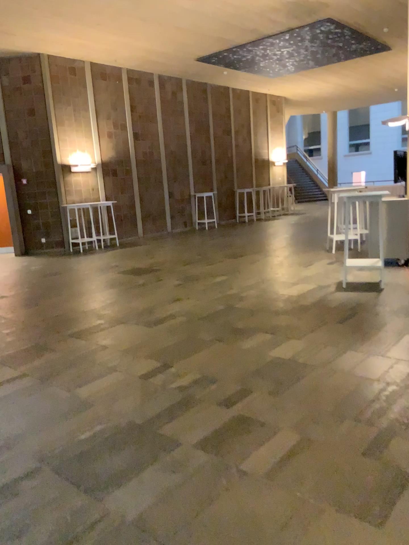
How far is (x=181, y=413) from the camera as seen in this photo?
292 centimetres

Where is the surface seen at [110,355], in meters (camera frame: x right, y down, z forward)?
(-0.82, 0.78, 3.98)

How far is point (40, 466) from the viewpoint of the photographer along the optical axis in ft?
8.00

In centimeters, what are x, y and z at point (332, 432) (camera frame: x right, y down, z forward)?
(73, 95, 258)

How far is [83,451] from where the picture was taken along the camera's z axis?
255 centimetres

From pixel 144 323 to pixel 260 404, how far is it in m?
2.12

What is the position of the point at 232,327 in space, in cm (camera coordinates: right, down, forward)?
(28, 61, 450)

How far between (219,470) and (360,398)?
44.9 inches

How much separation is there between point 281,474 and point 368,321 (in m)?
2.52

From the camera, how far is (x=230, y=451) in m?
2.48

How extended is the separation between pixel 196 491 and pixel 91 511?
489 mm

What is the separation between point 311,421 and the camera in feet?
8.89

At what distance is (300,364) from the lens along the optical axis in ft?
11.6

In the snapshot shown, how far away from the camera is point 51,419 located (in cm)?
293

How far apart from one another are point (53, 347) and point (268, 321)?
2126mm

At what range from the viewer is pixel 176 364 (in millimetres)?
3701

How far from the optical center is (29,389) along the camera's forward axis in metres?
3.43
